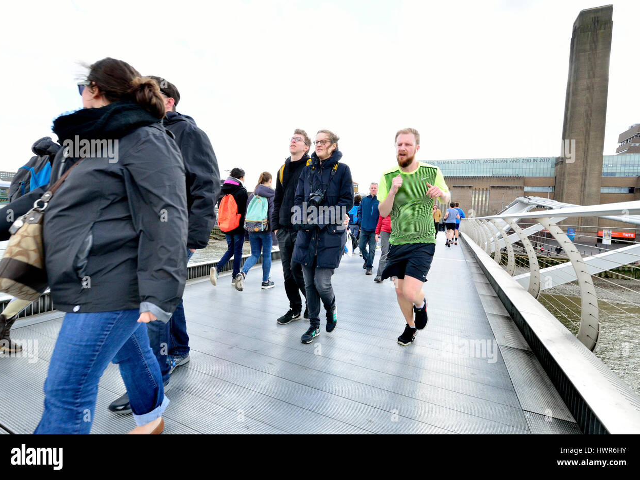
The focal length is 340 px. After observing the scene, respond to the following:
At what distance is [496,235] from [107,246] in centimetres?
802

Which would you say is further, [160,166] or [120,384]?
[120,384]

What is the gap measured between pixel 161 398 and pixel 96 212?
1044 millimetres

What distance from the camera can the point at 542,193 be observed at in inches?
2979

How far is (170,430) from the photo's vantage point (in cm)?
182

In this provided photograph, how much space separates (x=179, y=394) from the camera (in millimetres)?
2205

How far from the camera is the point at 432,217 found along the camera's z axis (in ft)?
9.86

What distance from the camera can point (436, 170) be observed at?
3040mm

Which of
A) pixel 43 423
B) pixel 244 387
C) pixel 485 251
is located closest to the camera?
pixel 43 423

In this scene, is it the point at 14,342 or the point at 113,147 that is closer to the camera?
the point at 113,147

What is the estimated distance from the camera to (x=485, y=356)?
2.92 meters

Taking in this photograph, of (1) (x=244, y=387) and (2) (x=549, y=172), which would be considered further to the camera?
(2) (x=549, y=172)

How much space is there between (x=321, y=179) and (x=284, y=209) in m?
0.59

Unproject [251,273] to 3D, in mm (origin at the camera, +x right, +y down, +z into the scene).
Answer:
(-1280, 623, 6244)

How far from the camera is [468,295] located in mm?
5163

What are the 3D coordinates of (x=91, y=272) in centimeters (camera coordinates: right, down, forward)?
(-85, 12, 124)

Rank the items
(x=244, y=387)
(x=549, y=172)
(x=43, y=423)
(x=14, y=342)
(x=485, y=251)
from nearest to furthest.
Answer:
1. (x=43, y=423)
2. (x=244, y=387)
3. (x=14, y=342)
4. (x=485, y=251)
5. (x=549, y=172)

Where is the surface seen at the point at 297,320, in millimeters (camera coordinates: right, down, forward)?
(-250, 905, 3774)

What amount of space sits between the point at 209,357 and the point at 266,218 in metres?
2.74

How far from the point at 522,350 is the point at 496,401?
1.04 meters

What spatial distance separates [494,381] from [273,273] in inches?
176

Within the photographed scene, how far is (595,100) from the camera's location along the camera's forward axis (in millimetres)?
60135

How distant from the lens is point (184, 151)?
2215 millimetres
